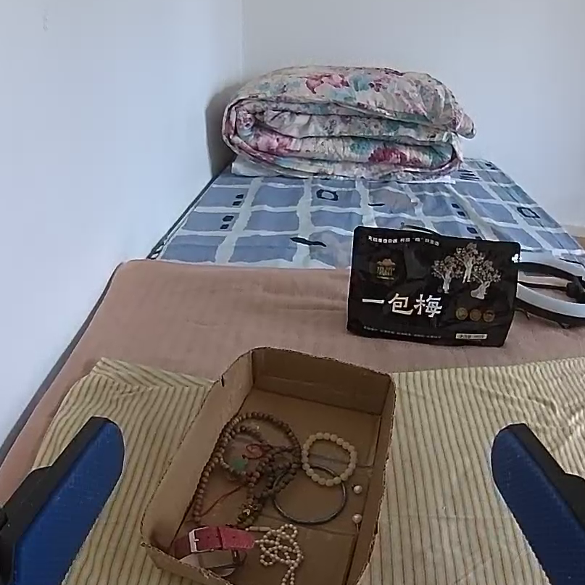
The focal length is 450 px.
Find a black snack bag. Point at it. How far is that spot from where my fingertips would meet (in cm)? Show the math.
Where the fingertips would meet: at (302, 413), depth ≈ 13.1 cm
Black snack bag: at (432, 293), depth ≈ 59.3 cm
Forward = object depth − fingertip depth = 59.3 − 13.1 = 46.2 cm
Right of the fingertips ≈ 17.6 cm
Down from the fingertips ≈ -4.0 cm
Distance = √(forward² + right² + down²) = √(46.2² + 17.6² + (-4.0)²) = 49.6 cm
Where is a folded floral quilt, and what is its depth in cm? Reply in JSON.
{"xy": [345, 122], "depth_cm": 122.7}
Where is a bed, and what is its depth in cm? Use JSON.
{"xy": [185, 304], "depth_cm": 67.3}
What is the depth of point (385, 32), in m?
1.48
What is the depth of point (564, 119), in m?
1.58
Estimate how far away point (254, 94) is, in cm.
115.7
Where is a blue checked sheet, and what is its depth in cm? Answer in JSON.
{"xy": [359, 206], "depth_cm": 110.0}
